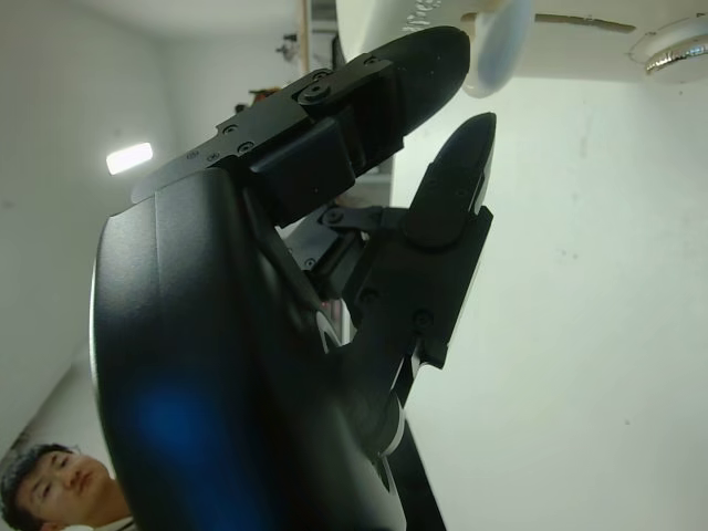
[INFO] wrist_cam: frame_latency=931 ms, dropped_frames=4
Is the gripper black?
Yes, it is black.
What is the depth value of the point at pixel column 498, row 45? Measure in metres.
0.090 m
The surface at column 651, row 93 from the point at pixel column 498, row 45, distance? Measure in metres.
0.134 m
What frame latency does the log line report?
931 ms
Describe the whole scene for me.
A black robotic gripper with two pointed fingers fills much of the view, next to a plain white surface with rounded white objects near the top. Behind it is a pale room with a bright light and some clutter. A person with dark hair is partly visible in the lower left corner.
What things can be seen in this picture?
A black gripper, a white surface, some rounded white objects, a bright light, cluttered items in the background and a person's face.
